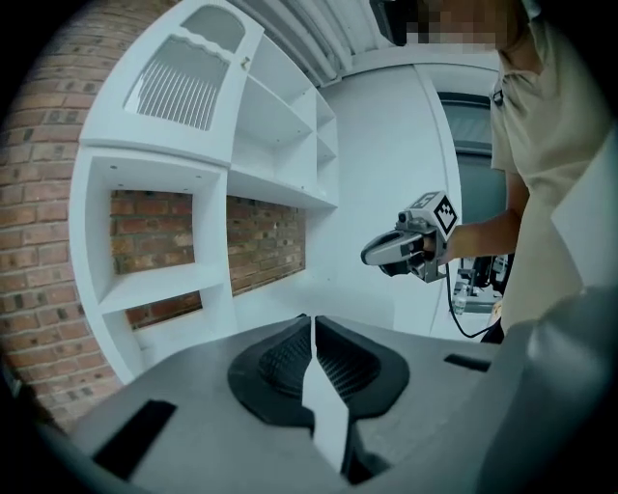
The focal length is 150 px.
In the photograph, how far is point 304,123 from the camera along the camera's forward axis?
52.6cm

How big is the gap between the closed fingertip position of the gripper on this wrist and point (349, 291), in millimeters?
886

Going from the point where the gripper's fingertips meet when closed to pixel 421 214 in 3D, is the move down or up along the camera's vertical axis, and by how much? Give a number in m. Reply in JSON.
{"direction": "up", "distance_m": 0.108}

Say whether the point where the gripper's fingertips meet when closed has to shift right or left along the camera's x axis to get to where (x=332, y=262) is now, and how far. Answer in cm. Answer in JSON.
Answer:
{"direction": "right", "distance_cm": 13.5}

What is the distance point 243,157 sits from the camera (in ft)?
1.83

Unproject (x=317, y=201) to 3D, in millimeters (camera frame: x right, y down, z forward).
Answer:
(31, -228, 724)

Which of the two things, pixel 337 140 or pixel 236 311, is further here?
pixel 337 140

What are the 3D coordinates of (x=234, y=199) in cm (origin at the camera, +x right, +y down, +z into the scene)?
(-36.1, -21.9, 62.3)

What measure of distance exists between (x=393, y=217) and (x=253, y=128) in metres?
0.86

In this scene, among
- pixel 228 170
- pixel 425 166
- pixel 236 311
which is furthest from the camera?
pixel 425 166

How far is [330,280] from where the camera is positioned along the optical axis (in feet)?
3.18

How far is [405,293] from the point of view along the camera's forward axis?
933 millimetres

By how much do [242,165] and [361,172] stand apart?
67.9 centimetres

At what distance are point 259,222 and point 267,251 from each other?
0.580 ft

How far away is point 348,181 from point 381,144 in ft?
1.33

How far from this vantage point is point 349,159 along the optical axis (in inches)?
33.42

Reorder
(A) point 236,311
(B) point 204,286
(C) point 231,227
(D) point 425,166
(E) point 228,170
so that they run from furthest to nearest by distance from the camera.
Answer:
(D) point 425,166 > (C) point 231,227 > (A) point 236,311 > (E) point 228,170 > (B) point 204,286

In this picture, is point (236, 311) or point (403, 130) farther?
point (403, 130)

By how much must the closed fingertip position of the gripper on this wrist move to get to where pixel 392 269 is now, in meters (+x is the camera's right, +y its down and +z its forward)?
(0.158, -0.004, 0.164)

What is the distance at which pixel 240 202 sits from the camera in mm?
656

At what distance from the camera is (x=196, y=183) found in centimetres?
30.9

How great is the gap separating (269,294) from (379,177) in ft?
3.11

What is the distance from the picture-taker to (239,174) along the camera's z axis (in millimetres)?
332

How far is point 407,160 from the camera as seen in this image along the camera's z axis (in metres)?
0.87

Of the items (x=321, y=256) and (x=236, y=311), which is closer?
(x=236, y=311)

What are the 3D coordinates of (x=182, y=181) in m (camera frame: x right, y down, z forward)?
(-0.323, -0.161, 0.278)

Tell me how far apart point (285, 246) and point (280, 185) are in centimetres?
55.9
